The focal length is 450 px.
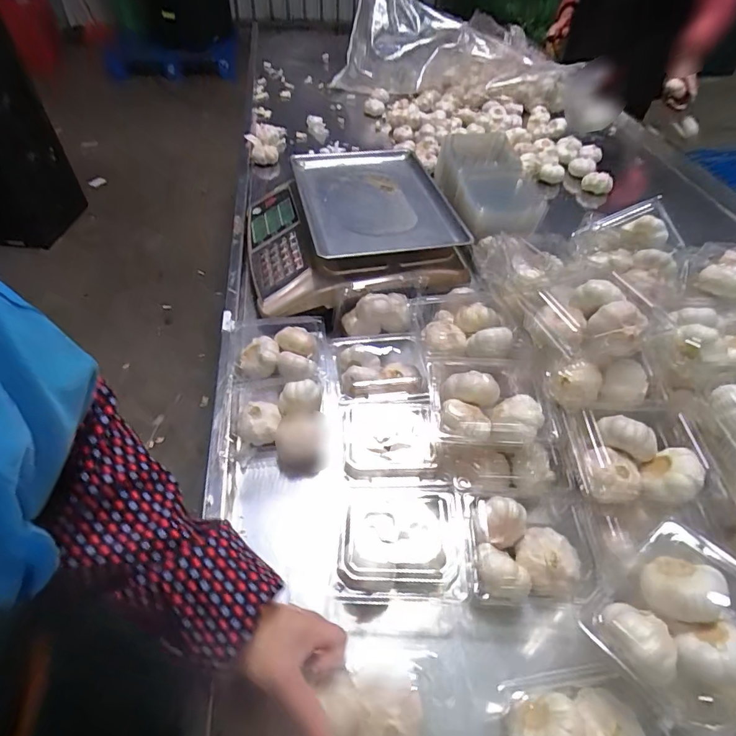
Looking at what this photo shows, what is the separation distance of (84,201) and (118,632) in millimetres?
2320

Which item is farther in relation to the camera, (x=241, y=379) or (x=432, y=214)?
(x=432, y=214)

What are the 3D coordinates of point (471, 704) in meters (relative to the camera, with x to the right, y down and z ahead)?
(0.092, 0.299, 0.400)

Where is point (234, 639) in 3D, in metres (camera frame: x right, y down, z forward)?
(-0.090, 0.184, 0.305)

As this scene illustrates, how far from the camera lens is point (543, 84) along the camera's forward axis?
4.224 feet

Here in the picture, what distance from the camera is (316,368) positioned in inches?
23.58

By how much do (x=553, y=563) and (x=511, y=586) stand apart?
6.0 cm

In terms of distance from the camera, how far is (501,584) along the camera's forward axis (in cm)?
41.8

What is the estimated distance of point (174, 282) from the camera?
1.916 metres

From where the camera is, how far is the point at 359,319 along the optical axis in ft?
2.186

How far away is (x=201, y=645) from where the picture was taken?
304 mm

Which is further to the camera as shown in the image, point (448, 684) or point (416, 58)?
point (416, 58)

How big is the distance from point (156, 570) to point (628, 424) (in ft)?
1.470

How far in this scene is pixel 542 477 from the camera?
509mm

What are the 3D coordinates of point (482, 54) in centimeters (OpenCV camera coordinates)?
(32.4, -88.9, 127.6)

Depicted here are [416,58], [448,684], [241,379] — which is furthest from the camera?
[416,58]

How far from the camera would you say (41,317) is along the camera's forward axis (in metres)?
0.269

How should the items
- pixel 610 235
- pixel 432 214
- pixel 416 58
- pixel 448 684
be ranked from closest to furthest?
pixel 448 684 → pixel 610 235 → pixel 432 214 → pixel 416 58

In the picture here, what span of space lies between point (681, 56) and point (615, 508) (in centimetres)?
183.9

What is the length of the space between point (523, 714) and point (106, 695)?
0.433 meters

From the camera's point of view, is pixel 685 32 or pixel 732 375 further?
pixel 685 32

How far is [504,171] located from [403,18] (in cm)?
72.9

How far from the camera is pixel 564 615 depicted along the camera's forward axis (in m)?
0.447
